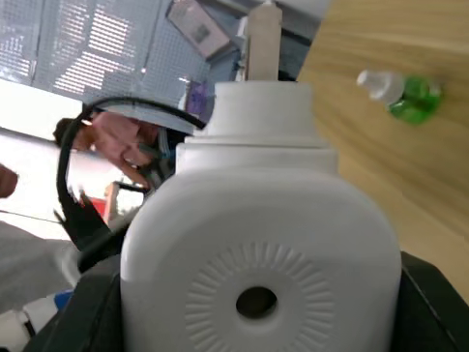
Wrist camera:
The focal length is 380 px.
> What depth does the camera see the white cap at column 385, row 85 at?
Roughly 35.3 centimetres
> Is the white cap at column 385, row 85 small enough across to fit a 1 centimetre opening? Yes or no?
No
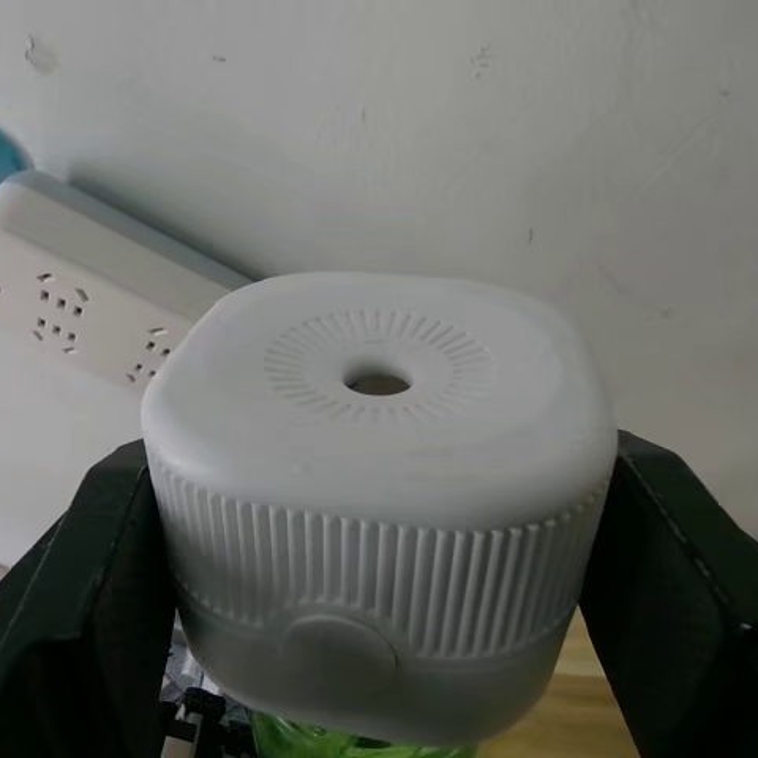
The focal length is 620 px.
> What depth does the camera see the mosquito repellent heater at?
Roughly 6.7 centimetres
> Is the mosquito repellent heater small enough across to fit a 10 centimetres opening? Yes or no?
Yes
